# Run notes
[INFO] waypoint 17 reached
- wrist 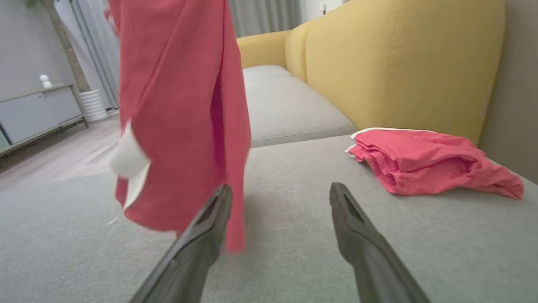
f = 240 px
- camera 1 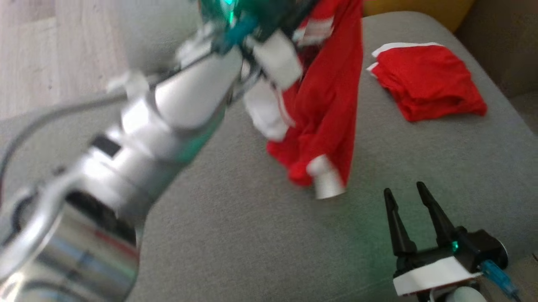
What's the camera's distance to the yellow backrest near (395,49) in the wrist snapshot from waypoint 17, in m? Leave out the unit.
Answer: 0.558
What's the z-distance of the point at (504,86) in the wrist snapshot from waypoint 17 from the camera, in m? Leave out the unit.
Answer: 0.574
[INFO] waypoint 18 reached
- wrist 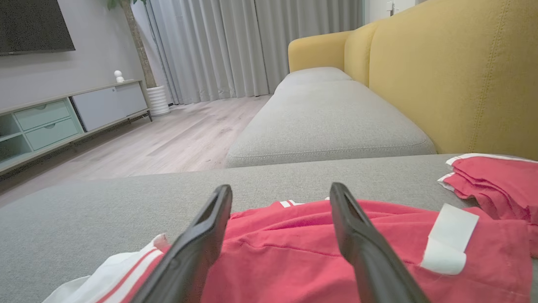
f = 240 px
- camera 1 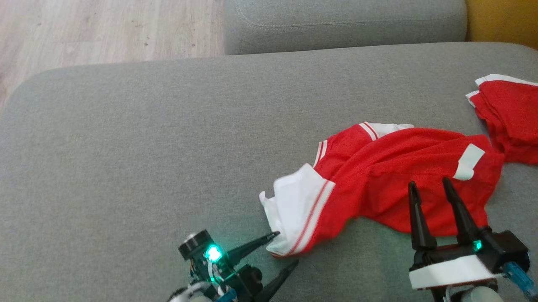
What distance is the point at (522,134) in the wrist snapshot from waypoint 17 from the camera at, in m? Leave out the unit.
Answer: 0.541
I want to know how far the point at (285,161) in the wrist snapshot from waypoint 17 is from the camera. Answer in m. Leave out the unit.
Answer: 0.408
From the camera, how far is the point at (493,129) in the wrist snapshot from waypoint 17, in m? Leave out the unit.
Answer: 0.614
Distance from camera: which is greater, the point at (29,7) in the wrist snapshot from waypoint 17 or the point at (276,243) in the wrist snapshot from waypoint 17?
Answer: point at (29,7) in the wrist snapshot from waypoint 17
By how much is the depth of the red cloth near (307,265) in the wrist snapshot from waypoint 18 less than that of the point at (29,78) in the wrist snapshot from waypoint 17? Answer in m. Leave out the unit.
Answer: 2.378
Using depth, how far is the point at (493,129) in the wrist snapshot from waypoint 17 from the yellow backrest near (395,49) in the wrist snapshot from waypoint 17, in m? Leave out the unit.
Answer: 0.360
